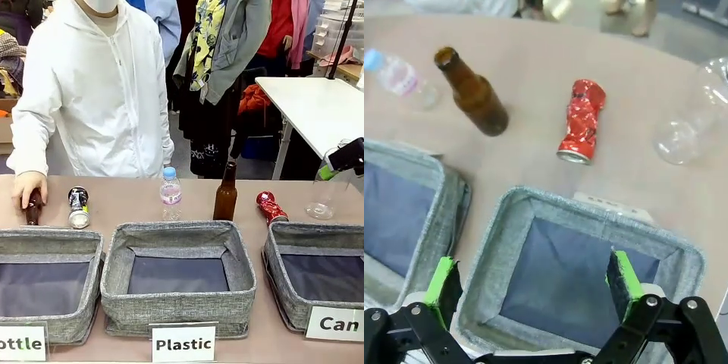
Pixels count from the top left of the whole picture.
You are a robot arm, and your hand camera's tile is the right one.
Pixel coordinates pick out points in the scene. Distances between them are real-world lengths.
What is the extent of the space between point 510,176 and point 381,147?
21.5 cm

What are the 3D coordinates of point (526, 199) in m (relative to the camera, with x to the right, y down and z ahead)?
(-0.028, 0.025, 0.398)

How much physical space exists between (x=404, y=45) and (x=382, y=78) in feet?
0.72

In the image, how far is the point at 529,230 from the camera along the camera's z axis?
40.0 cm

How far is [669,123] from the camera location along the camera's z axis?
1.366 ft

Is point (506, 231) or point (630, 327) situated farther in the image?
point (506, 231)

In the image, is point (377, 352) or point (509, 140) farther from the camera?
point (509, 140)

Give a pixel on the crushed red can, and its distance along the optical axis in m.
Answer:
(580, 121), 0.389 m

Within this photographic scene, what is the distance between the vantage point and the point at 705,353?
68mm

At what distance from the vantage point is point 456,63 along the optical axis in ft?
0.90

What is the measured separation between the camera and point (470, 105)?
0.33 metres

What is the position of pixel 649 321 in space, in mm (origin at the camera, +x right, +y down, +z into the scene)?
(40, 52, 90)

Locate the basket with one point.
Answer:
(548, 207)

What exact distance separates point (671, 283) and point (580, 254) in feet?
0.47

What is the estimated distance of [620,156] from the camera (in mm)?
416

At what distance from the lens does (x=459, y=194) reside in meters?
0.39

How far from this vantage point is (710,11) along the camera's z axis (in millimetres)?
1297

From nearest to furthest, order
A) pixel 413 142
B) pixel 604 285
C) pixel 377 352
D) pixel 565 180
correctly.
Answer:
pixel 377 352 → pixel 604 285 → pixel 565 180 → pixel 413 142

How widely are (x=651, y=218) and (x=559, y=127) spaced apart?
0.20m
